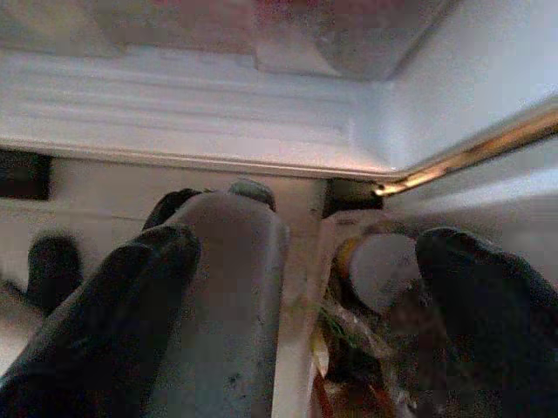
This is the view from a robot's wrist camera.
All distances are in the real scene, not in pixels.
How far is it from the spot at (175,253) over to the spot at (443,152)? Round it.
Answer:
13 inches
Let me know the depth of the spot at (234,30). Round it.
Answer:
15 inches
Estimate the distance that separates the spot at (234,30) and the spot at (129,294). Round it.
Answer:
15 inches
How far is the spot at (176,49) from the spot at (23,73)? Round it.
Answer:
7 inches
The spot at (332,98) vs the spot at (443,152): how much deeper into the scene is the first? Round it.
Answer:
3 inches
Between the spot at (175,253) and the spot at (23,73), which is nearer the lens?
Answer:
the spot at (175,253)
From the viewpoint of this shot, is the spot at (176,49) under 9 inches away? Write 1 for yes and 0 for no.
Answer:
0
